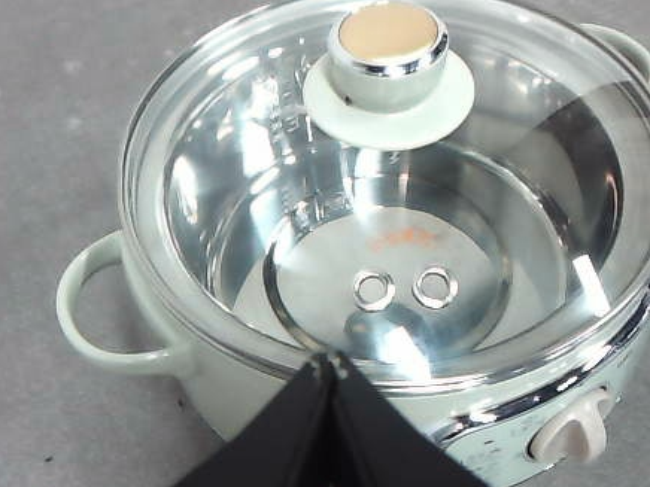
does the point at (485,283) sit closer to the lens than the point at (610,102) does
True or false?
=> False.
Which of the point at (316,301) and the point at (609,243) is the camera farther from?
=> The point at (316,301).
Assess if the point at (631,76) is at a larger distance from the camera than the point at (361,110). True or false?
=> True.
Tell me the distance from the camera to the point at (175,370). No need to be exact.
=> Roughly 27 centimeters.
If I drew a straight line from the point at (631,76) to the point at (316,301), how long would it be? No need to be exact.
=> Roughly 20 centimeters.
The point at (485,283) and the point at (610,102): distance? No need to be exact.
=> Roughly 12 centimeters.
